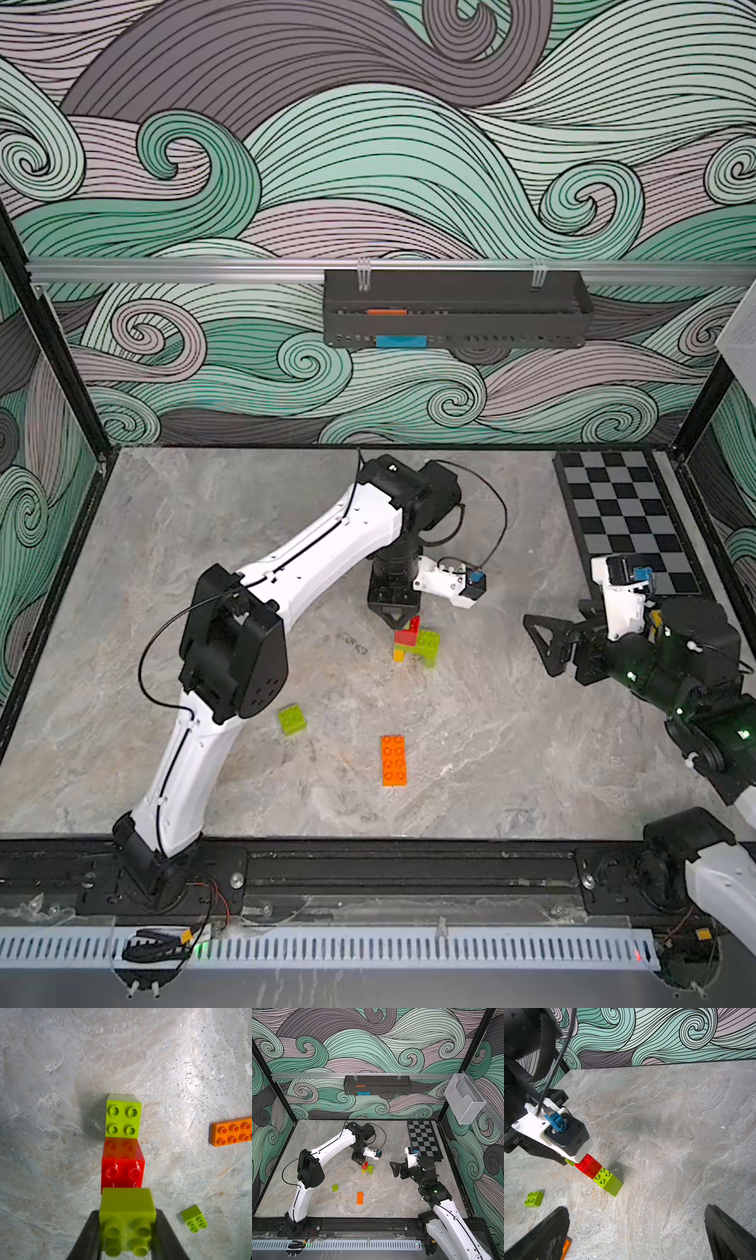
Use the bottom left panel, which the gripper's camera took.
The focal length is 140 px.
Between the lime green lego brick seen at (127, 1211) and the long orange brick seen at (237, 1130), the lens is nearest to the lime green lego brick.
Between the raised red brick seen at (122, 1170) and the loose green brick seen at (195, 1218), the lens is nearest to the raised red brick.
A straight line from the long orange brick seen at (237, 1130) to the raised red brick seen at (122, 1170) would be 18.0 centimeters long.
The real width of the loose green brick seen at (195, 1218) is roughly 3.3 centimeters.
